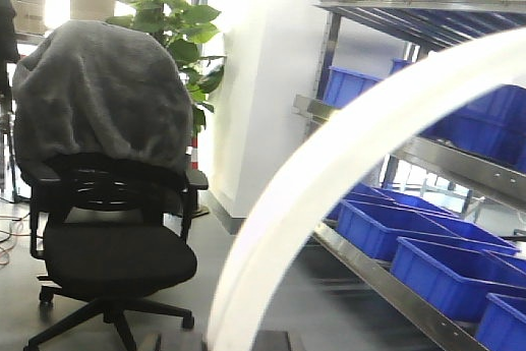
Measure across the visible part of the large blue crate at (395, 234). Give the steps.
Physical span ≈ 38.9 cm
Edge pixels: (338, 226), (434, 240)
Span in pixels = √((434 − 338)² + (240 − 226)²) = 97 px
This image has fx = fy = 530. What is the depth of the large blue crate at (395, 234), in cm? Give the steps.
Distance from the camera = focal length × physical span ÷ span in pixels = 530 × 38.9 ÷ 97 = 212.5 cm
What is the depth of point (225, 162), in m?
3.041
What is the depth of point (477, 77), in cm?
8.6
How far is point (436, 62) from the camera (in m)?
0.087
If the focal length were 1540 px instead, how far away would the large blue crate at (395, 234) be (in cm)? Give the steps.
Distance from the camera = focal length × physical span ÷ span in pixels = 1540 × 38.9 ÷ 97 = 617.6 cm
